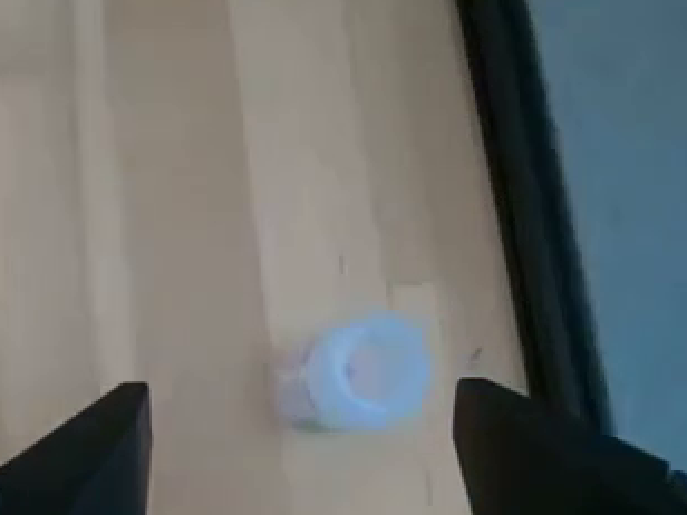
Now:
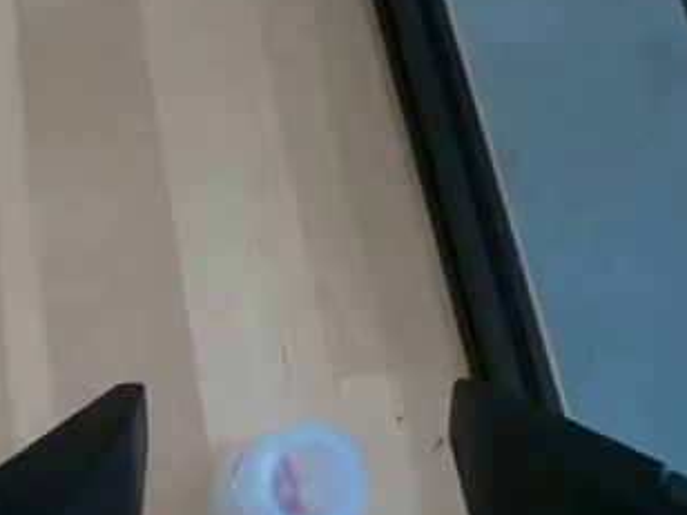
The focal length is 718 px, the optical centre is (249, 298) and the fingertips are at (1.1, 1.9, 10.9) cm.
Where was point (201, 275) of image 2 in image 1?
[268, 185]
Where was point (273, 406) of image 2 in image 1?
[331, 304]
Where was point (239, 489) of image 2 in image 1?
[298, 374]
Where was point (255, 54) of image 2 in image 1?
out of view
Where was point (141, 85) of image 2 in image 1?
out of view
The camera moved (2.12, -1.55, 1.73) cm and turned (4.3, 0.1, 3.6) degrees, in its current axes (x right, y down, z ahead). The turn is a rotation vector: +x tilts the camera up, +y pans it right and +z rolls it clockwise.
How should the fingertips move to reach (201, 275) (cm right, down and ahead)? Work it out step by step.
In image 1: (268, 185)
Lens distortion: small
Corrected for the turn = (268, 185) rotated by (-4.3, -0.1, -3.6) degrees = (261, 239)
Parallax in x = 261 − 201 = 60 px
Pixels from centre = 261 − 249 = 12 px
Depth = (focal length × move right − pixels from centre × move ahead) ÷ parallax = (718 × 2.12 − 12 × 1.73) ÷ 60 = (1522.16 − 20.76) ÷ 60 = 1501.4 ÷ 60 = 25.0 cm
Right of the camera = (x − centre x) × depth ÷ focal length = (201 − 249) × 25.0 ÷ 718 = -1.7 cm
Down from the camera = (y − centre y) × depth ÷ focal length = (275 − 298) × 25.0 ÷ 718 = -0.8 cm
From the fingertips = (right, down, depth) − fingertips = (-1.7, -0.8, 25.0) − (1.1, 1.9, 10.9) = (-2.8, -2.7, 14.1) cm
Between the fingers? no
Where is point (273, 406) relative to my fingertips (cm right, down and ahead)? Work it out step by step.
In image 1: (331, 304)
Lens distortion: small
Corrected for the turn = (331, 304) rotated by (-4.3, -0.1, -3.6) degrees = (332, 353)
Parallax in x = 332 − 273 = 59 px
Pixels from centre = 332 − 249 = 83 px
Depth = (focal length × move right − pixels from centre × move ahead) ÷ parallax = (718 × 2.12 − 83 × 1.73) ÷ 59 = (1522.16 − 143.59) ÷ 59 = 1378.57 ÷ 59 = 23.4 cm
Right of the camera = (x − centre x) × depth ÷ focal length = (273 − 249) × 23.4 ÷ 718 = 0.8 cm
Down from the camera = (y − centre y) × depth ÷ focal length = (406 − 298) × 23.4 ÷ 718 = 3.5 cm
From the fingertips = (right, down, depth) − fingertips = (0.8, 3.5, 23.4) − (1.1, 1.9, 10.9) = (-0.3, 1.6, 12.5) cm
Between the fingers? no
